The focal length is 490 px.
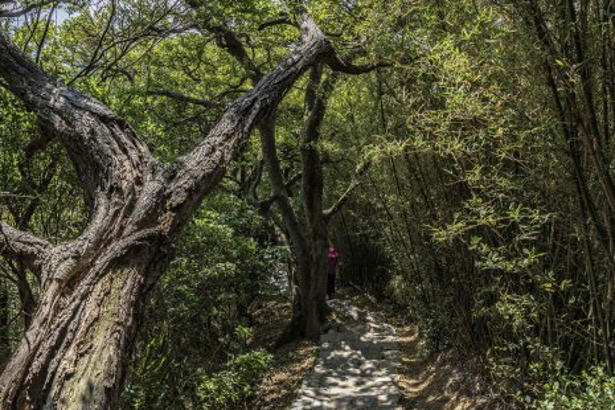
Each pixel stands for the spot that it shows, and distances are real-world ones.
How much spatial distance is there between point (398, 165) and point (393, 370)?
2387mm

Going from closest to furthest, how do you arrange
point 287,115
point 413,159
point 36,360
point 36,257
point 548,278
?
point 36,360 < point 36,257 < point 548,278 < point 413,159 < point 287,115

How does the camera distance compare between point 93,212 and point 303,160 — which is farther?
point 303,160

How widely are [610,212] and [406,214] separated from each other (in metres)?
3.51

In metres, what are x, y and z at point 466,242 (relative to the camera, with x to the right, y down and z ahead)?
(1.32, 0.31, 4.05)

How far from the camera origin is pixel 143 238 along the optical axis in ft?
7.41

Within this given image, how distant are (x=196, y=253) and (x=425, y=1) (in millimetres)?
3645

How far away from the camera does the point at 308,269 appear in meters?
7.33

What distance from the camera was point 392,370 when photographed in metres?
5.69

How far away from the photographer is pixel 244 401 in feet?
17.8

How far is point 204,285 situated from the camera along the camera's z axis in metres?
5.97

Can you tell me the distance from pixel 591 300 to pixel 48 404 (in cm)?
271

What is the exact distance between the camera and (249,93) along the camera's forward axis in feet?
11.0

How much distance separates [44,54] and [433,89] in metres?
3.81

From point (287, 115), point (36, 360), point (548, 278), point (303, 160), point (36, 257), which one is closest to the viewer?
point (36, 360)

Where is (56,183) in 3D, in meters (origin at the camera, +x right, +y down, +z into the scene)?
(-2.17, -0.19, 4.25)

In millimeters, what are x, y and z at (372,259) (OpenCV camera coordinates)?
(1403, 1187, 10553)

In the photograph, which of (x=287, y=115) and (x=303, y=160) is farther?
(x=287, y=115)

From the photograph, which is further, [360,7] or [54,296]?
[360,7]

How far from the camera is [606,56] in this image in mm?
2047

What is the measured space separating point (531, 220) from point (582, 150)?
65cm

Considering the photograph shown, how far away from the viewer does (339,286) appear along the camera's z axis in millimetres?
12241

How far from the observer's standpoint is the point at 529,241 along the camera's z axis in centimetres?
350
